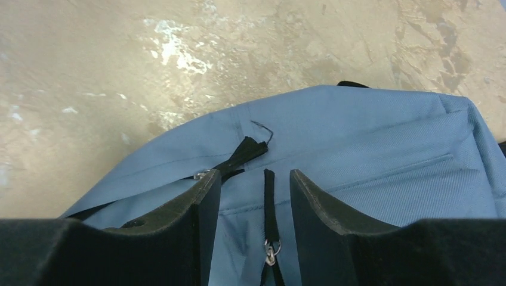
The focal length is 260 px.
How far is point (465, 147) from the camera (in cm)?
20.0
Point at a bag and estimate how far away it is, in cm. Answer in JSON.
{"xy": [395, 149], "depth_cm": 19.6}
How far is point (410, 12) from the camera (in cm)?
29.2
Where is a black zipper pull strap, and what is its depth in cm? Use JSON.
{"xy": [272, 241], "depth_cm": 16.4}
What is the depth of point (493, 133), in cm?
30.6
